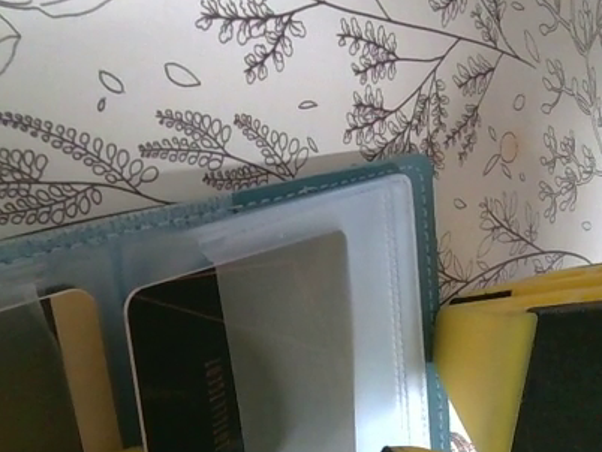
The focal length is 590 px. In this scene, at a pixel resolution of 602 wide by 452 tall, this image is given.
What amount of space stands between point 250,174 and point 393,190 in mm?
32

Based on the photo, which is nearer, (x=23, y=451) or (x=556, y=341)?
(x=23, y=451)

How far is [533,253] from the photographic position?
18.7cm

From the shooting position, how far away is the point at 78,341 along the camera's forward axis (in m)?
0.08

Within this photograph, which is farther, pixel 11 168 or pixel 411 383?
pixel 411 383

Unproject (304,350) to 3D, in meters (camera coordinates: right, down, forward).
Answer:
(0.001, 0.023, 0.104)

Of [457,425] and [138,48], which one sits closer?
[138,48]

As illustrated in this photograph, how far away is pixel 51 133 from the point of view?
0.287 feet

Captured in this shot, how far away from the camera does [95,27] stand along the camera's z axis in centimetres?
9.1

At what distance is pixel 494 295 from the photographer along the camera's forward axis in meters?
0.15

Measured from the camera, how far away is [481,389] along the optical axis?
122 millimetres

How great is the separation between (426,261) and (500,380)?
0.04 meters

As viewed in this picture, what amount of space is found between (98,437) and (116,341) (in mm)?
14

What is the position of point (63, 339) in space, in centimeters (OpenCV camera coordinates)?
(-3.3, 1.6, 7.8)

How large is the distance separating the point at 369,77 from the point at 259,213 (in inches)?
2.01

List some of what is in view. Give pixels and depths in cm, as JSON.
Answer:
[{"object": "dark card", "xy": [232, 410], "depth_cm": 9.2}]

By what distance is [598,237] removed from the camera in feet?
0.71

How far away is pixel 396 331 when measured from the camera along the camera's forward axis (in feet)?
0.42
